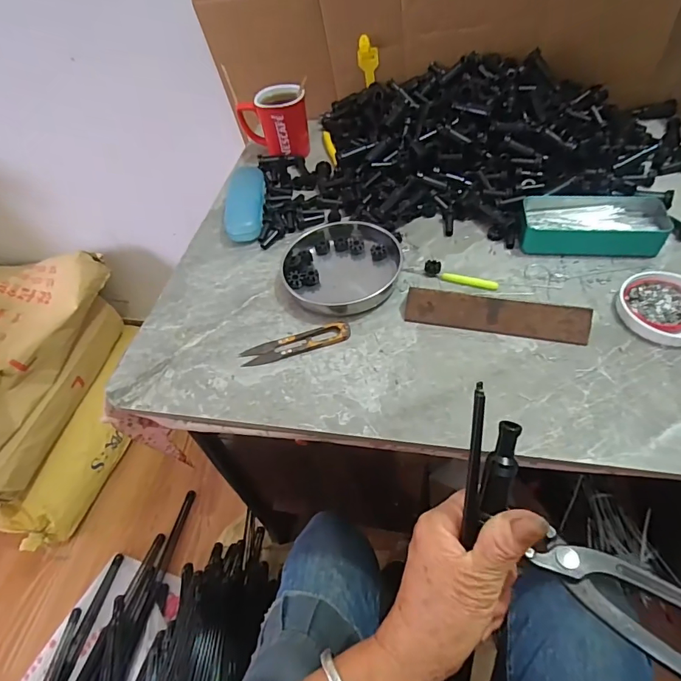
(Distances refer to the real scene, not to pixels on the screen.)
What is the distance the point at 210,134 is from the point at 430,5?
1.316m

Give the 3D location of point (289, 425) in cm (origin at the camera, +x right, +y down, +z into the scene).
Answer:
(-4.8, 8.1, 42.0)

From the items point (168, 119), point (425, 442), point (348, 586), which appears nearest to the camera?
point (425, 442)

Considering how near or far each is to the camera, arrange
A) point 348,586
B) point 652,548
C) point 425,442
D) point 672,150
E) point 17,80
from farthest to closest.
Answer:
point 17,80
point 652,548
point 672,150
point 348,586
point 425,442

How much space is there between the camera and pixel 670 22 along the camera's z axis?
0.625 m

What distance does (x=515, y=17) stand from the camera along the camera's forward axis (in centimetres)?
66.9

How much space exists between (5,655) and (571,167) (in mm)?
1573

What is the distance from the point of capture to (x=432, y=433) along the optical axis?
0.401 meters

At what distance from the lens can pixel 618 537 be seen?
3.252ft

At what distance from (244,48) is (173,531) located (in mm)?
1130

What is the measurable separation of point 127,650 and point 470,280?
1.080 m

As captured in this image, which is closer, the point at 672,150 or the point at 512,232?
the point at 512,232

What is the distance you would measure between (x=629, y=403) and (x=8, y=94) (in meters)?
1.760

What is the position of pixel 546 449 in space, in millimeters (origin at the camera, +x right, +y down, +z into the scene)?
(178, 94, 381)

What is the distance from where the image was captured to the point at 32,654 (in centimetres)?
107.3

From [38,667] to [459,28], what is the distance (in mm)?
1555

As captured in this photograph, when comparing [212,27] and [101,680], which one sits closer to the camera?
[212,27]

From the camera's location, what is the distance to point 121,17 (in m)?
1.489

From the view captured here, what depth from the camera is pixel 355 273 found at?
0.553 meters

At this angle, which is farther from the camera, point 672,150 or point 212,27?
point 212,27

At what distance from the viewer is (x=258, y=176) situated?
0.672 metres

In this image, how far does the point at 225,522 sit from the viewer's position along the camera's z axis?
1.182m

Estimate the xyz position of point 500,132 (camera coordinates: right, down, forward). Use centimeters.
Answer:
(21.9, -28.5, 60.4)
